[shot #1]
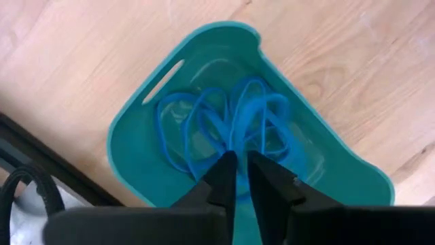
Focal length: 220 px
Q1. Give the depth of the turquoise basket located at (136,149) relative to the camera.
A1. 13.4 cm

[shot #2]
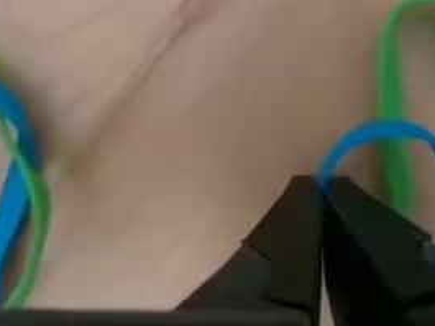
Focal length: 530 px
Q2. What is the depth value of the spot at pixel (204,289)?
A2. 6.4 cm

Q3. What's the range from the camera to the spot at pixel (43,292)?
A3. 11.5 cm

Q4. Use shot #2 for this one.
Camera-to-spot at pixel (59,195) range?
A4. 10.8 cm

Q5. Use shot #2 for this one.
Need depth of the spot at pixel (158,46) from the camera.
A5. 9.6 cm

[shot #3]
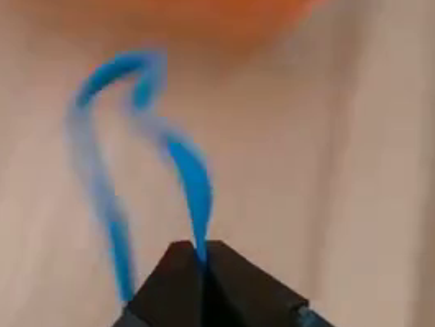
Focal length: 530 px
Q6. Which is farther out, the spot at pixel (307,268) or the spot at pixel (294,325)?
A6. the spot at pixel (307,268)

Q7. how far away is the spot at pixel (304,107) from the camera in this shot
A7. 25.6 cm

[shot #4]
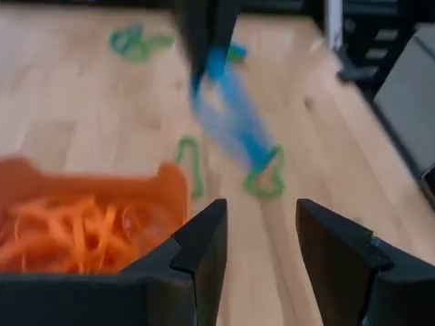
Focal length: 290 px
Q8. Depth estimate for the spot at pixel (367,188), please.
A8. 30.1 cm

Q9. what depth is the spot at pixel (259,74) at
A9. 42.3 cm

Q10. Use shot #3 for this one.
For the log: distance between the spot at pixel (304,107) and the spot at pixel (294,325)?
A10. 19.4 cm

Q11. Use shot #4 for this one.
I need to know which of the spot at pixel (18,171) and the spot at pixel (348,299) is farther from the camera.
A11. the spot at pixel (18,171)

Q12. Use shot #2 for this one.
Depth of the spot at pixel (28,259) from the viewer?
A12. 11.0 cm

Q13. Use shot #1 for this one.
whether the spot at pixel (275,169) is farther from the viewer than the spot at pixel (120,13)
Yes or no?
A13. no

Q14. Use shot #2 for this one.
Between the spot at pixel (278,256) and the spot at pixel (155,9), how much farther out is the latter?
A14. 2.4 cm

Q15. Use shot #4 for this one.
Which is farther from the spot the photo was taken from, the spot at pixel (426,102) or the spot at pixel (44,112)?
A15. the spot at pixel (426,102)

